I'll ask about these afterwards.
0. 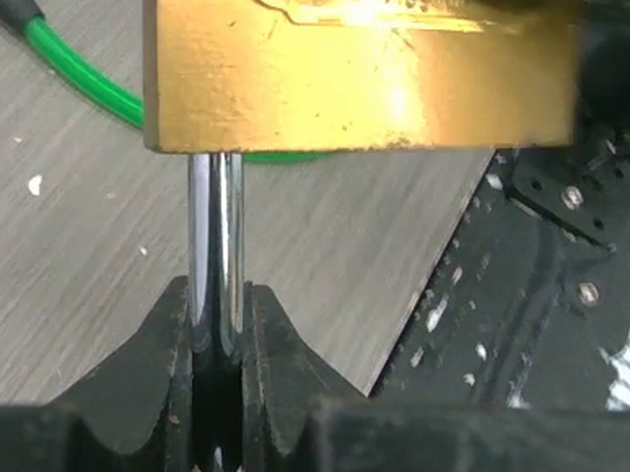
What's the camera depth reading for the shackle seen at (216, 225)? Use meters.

0.103 m

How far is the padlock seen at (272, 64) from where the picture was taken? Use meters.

0.087 m

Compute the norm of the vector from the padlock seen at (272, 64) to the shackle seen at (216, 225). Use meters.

0.028 m

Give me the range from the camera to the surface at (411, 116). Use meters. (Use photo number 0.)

0.095 m

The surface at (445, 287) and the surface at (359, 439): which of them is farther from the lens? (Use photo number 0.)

the surface at (445, 287)

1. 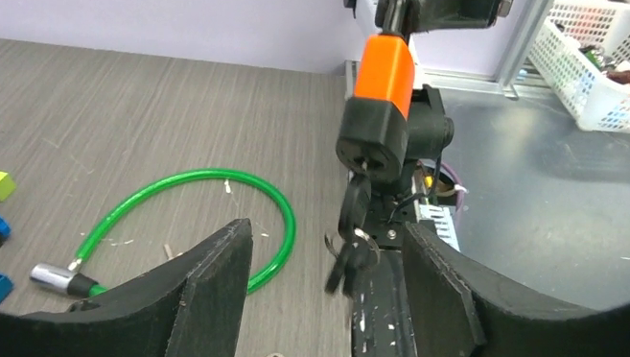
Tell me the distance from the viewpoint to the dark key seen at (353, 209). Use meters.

0.145 m

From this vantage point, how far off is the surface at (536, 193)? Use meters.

0.558 m

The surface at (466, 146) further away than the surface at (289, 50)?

no

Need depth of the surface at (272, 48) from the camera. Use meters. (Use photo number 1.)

0.732 m

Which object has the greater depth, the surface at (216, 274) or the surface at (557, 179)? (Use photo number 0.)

the surface at (557, 179)

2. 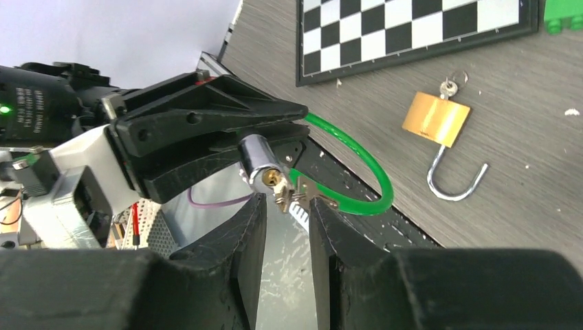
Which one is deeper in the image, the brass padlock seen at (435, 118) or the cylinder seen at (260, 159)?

the brass padlock

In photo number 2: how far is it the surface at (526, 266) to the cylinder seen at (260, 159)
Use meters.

0.141 m

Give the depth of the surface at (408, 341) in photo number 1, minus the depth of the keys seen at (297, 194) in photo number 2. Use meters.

0.235 m

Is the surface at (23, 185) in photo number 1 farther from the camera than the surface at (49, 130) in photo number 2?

yes

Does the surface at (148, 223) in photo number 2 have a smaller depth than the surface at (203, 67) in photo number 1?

no

